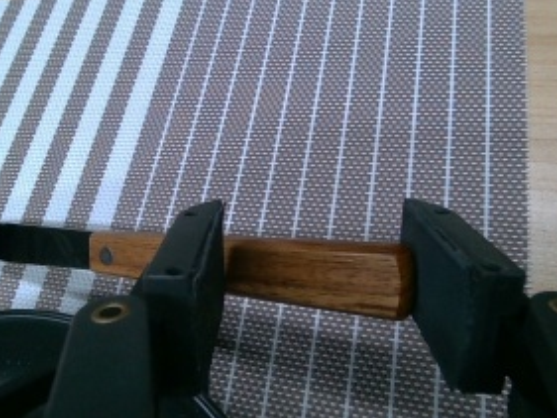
1. please estimate depth for the striped placemat @ column 334, row 94
Give it in mm. A rough figure will do.
174mm.
2. please estimate depth for the knife @ column 254, row 262
Give it in mm. A rough figure will do.
104mm.
3. please estimate depth for pixel column 474, row 153
Give it in mm. A rough figure will do.
153mm.
4. please estimate depth for pixel column 395, row 343
Give it in mm. A rough figure will do.
136mm.
5. please estimate depth for pixel column 294, row 90
Give it in mm. A rough figure will do.
179mm.
6. please estimate depth for pixel column 234, row 107
Give it in mm. A rough figure will do.
182mm.
7. Give the depth of pixel column 429, row 385 relative to the camera. Give it in mm. A rough figure will do.
129mm.
